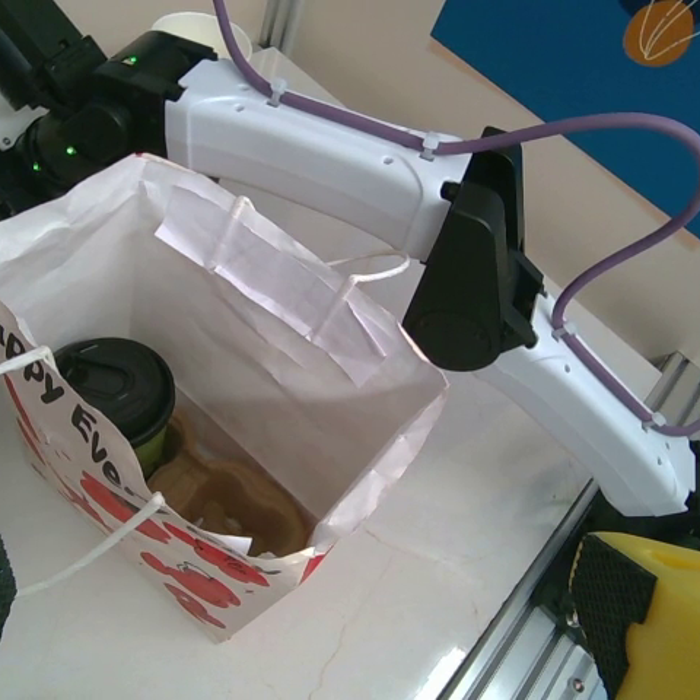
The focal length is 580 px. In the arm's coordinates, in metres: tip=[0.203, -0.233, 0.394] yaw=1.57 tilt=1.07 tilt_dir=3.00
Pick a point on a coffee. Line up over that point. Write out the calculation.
Coffee: pixel (114, 388)
Spot straight below the gripper: (161, 697)
Gap right in the image ≈ -0.055 m
Gap up in the image ≈ 0.168 m
Image right, in the arm's axes = (cos(yaw), sin(yaw)) = (cos(1.57), sin(1.57)) = (0.001, 1.000)
Image up, in the arm's axes = (-sin(yaw), cos(yaw)) = (-1.000, 0.001)
Move = gap right × image right + gap up × image up = -0.055 × (0.001, 1.000) + 0.168 × (-1.000, 0.001) = (-0.168, -0.055) m
Goal = tip + move = (0.203, -0.233) + (-0.168, -0.055) = (0.035, -0.288) m
Length of the move = √((-0.168)² + (-0.055)²) = 0.177 m
Already lined up (within 0.02 m)? 0.177 ≥ 0.02, so no
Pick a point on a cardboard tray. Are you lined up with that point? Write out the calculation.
Cardboard tray: pixel (238, 499)
Spot straight below the gripper: (161, 697)
Gap right in the image ≈ 0.045 m
Gap up in the image ≈ 0.135 m
Image right, in the arm's axes = (cos(yaw), sin(yaw)) = (cos(1.57), sin(1.57)) = (0.001, 1.000)
Image up, in the arm's axes = (-sin(yaw), cos(yaw)) = (-1.000, 0.001)
Move = gap right × image right + gap up × image up = 0.045 × (0.001, 1.000) + 0.135 × (-1.000, 0.001) = (-0.135, 0.045) m
Goal = tip + move = (0.203, -0.233) + (-0.135, 0.045) = (0.068, -0.188) m
Length of the move = √((-0.135)² + 0.045²) = 0.142 m
Lined up (within 0.02 m)? 0.142 ≥ 0.02, so no
